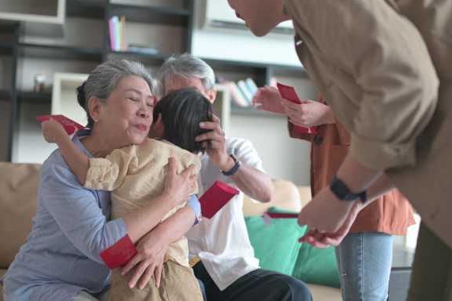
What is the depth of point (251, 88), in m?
4.363
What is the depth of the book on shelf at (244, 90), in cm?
435.5
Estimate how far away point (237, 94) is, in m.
4.316
